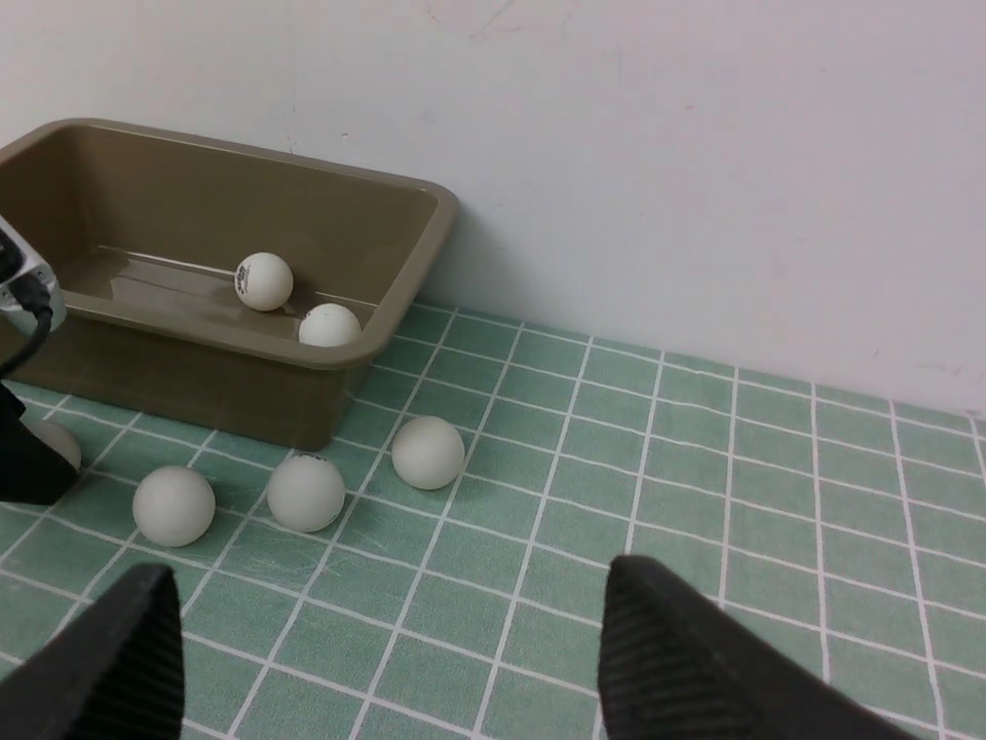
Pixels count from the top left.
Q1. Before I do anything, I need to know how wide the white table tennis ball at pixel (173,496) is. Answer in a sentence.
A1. The white table tennis ball at pixel (173,496) measures 1.5in across.

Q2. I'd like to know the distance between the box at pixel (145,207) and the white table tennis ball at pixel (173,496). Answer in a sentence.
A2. The direct distance between the box at pixel (145,207) and the white table tennis ball at pixel (173,496) works out to 11.9in.

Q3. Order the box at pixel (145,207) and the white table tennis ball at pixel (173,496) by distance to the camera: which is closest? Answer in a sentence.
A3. Between the box at pixel (145,207) and the white table tennis ball at pixel (173,496), the one closer to the camera is the white table tennis ball.

